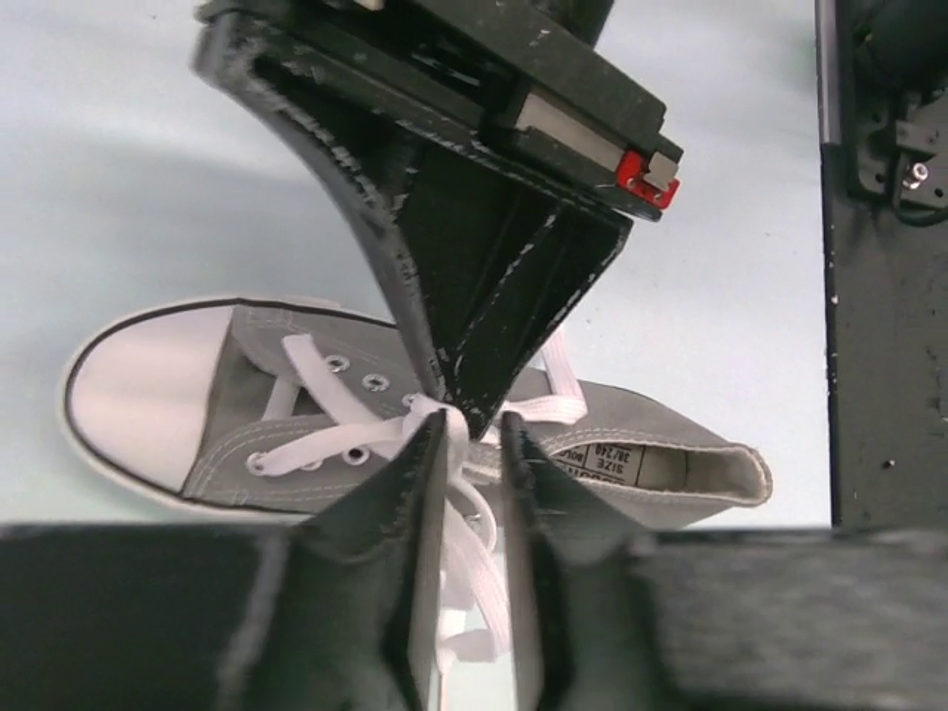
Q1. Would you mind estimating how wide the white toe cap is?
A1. 4.7 cm

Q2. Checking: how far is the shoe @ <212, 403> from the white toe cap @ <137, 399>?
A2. 2.6 cm

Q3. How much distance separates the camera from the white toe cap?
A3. 19.9 cm

